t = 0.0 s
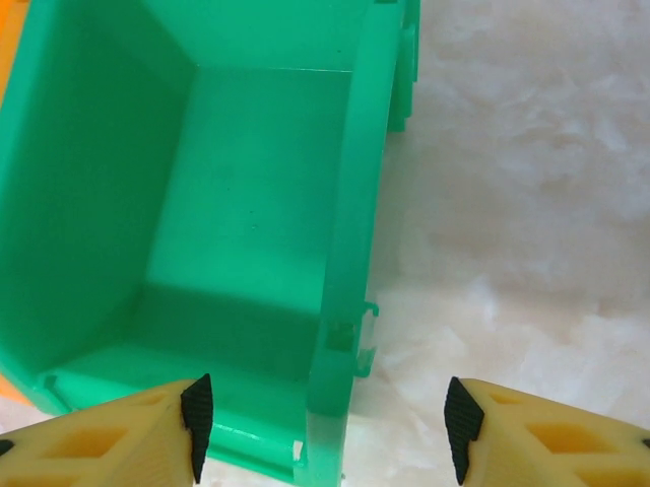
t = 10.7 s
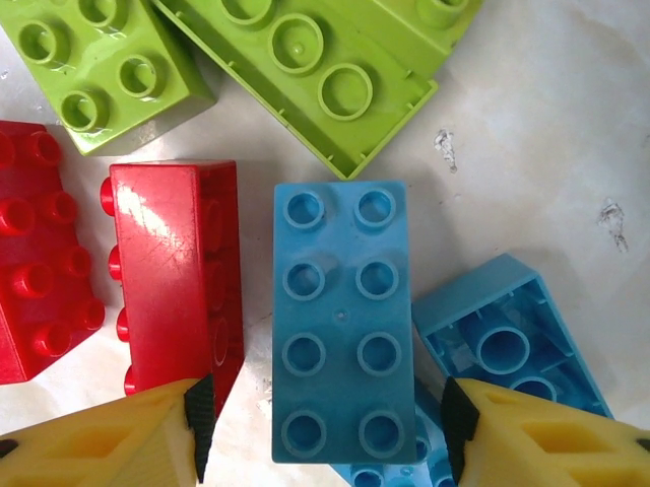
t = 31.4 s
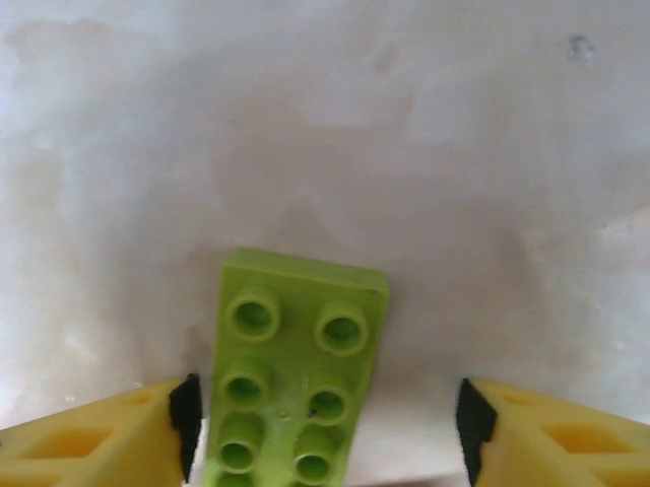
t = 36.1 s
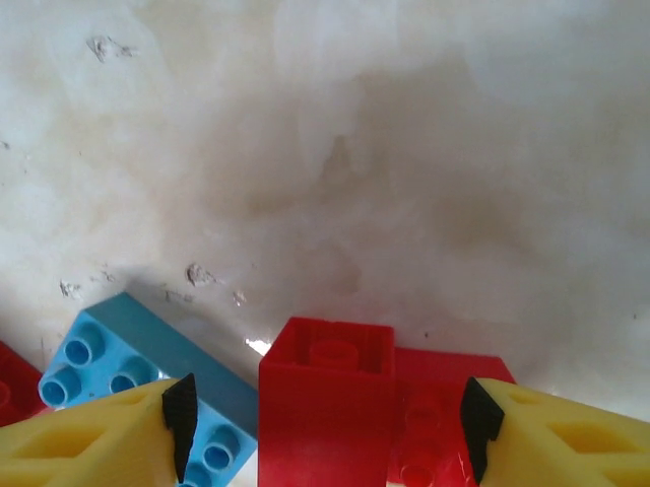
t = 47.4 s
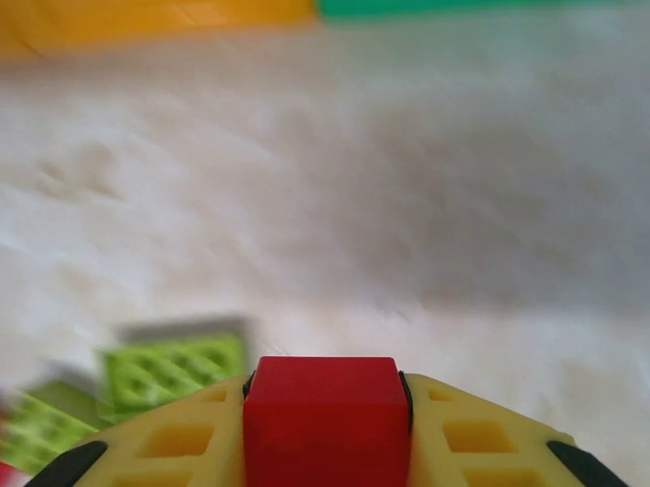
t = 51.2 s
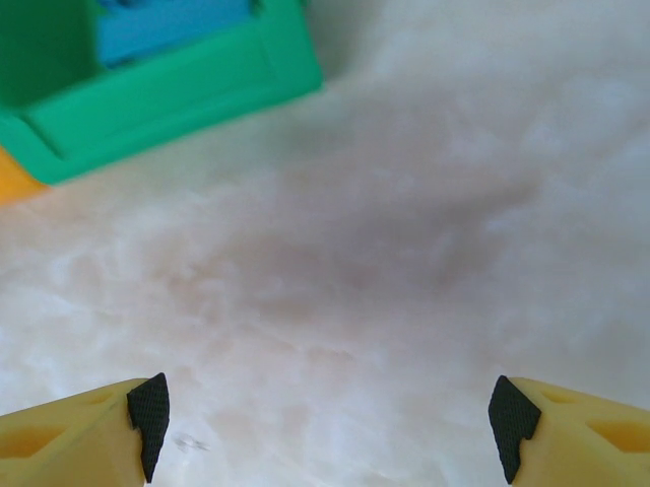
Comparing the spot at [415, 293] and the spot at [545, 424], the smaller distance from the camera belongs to the spot at [545, 424].
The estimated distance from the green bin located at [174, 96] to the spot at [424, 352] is 0.128 meters.
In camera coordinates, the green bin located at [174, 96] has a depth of 0.139 meters.
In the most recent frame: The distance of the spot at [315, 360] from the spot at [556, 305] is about 0.089 meters.
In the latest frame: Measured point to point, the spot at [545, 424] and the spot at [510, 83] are 0.124 meters apart.
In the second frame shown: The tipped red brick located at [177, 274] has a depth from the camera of 0.090 meters.
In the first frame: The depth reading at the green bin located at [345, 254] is 0.096 meters.
